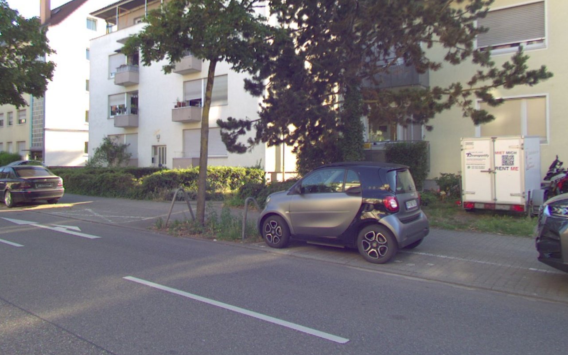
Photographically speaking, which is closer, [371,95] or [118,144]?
[371,95]

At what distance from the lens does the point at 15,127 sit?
37.0 metres

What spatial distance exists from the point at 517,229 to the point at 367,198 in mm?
4698

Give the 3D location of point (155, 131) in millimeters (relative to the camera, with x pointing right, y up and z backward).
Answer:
(-8146, 2809, -27056)

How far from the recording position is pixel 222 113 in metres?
23.9

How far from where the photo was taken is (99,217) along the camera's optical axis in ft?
39.5

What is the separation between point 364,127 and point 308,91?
8.03 feet

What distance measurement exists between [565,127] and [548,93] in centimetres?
121

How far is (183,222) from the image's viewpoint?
10.3m

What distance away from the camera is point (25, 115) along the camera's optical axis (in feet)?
119

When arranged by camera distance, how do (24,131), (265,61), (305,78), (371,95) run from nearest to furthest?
(265,61) → (305,78) → (371,95) → (24,131)

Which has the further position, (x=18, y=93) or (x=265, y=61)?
(x=18, y=93)

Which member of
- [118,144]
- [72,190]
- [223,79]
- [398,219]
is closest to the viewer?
[398,219]

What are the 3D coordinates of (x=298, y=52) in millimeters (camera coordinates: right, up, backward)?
(394, 3355, -12210)

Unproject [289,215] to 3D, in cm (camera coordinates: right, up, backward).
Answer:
(8, -65, -796)

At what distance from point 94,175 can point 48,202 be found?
718 centimetres

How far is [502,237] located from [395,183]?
12.6ft

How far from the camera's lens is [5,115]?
1508 inches

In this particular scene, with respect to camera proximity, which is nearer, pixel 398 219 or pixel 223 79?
pixel 398 219

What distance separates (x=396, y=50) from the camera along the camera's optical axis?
1514 cm

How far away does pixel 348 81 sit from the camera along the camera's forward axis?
14.0 meters

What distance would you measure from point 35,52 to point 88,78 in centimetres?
2030

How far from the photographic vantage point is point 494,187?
37.1 ft
